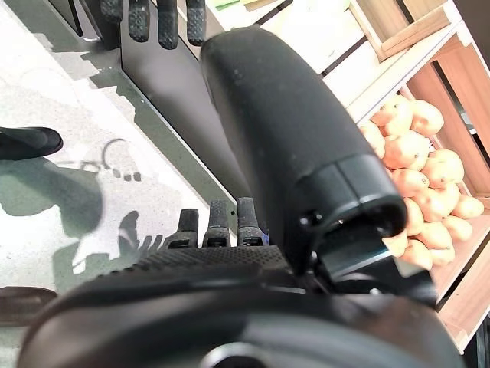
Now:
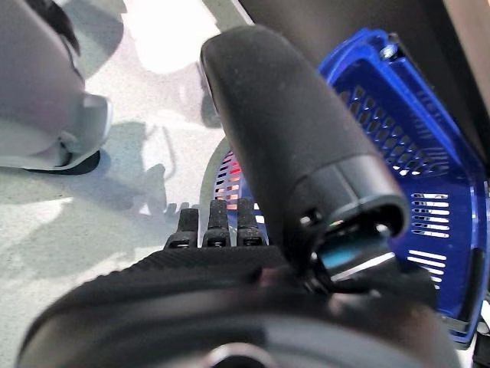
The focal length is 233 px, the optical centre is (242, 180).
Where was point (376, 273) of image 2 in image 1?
on the gripper
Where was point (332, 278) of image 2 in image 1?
on the gripper
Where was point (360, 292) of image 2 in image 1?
on the gripper
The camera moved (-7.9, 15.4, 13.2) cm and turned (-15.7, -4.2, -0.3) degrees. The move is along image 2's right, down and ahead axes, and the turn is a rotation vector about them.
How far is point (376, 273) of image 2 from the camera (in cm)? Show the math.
In image 1: it moves with the camera, so can't triangulate
Estimated depth ≈ 5.3 cm
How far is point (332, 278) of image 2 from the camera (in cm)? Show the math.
In image 1: it moves with the camera, so can't triangulate
Estimated depth ≈ 5.3 cm
